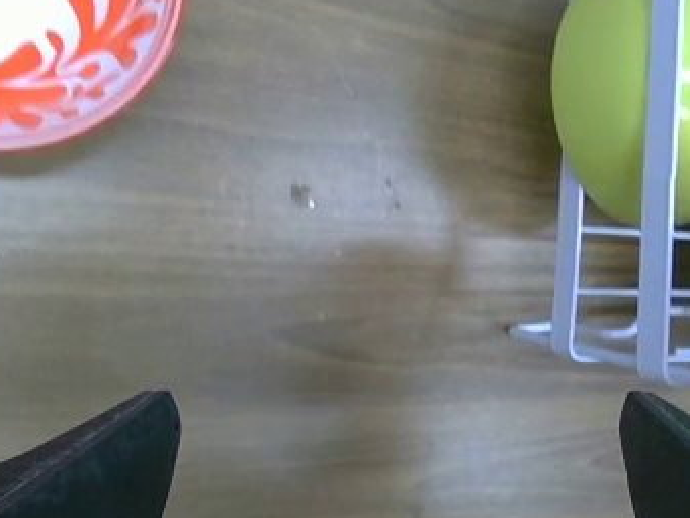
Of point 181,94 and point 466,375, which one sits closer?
point 181,94

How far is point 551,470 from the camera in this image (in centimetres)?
37.6

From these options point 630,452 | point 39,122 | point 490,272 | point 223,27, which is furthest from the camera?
point 490,272

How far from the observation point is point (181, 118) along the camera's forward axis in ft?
1.023

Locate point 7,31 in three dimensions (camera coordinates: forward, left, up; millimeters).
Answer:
(276, 110, 74)

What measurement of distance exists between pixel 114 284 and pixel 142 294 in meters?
0.011

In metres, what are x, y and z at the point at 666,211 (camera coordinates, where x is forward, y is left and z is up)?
(0.260, -0.109, 0.016)

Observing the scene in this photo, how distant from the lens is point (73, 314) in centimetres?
30.0

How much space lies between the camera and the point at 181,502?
0.315 m

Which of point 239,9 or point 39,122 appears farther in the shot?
point 239,9

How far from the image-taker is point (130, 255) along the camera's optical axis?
30.7 cm

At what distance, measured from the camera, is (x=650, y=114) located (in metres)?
0.266

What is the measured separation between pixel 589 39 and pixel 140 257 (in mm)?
185

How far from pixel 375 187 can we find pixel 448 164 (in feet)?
0.120

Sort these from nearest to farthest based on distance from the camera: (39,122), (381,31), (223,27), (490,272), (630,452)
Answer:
(630,452) → (39,122) → (223,27) → (381,31) → (490,272)

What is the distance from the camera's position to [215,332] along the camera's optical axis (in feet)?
1.043

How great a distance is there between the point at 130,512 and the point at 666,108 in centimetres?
21.6

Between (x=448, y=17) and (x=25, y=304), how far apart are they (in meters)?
0.207

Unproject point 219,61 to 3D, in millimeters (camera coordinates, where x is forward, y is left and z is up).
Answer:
(316, 47, 75)

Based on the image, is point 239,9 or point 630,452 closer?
point 630,452

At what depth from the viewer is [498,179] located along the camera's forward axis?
0.361 metres

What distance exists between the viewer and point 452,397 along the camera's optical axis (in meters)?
0.356

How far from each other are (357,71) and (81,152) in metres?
0.113
